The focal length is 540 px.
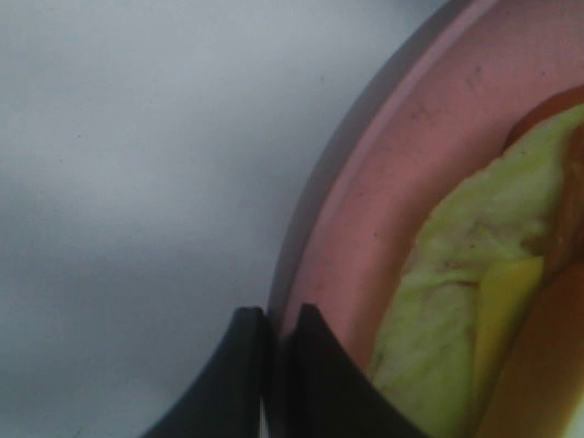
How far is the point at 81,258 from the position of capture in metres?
0.231

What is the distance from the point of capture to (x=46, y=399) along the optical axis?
24.2 cm

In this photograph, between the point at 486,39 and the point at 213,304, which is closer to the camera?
the point at 486,39

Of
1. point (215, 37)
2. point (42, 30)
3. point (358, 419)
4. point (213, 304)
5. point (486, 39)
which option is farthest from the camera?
point (213, 304)

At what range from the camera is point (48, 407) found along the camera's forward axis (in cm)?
24.3

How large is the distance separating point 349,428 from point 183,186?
18.1cm

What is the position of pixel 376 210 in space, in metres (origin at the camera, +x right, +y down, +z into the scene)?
(0.019, -0.002, 0.124)

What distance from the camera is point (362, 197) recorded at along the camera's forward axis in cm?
12.3

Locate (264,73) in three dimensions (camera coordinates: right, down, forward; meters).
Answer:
(-0.012, -0.065, 0.243)

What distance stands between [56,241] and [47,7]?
0.302ft

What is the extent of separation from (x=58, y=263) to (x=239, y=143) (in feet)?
0.306

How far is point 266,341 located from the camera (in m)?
0.106

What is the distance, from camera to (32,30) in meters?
0.201

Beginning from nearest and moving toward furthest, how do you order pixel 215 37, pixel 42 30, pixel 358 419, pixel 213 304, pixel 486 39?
1. pixel 358 419
2. pixel 486 39
3. pixel 42 30
4. pixel 215 37
5. pixel 213 304

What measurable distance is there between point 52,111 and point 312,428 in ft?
0.594

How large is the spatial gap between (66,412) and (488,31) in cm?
23.2

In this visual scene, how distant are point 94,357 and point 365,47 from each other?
191mm

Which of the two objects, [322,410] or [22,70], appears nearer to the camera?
[322,410]

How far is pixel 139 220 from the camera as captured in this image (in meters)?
0.236

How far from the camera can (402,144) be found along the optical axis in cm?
12.1

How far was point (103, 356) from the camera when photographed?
247mm

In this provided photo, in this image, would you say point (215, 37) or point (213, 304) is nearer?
point (215, 37)

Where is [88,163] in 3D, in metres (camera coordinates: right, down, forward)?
(-0.083, -0.023, 0.221)
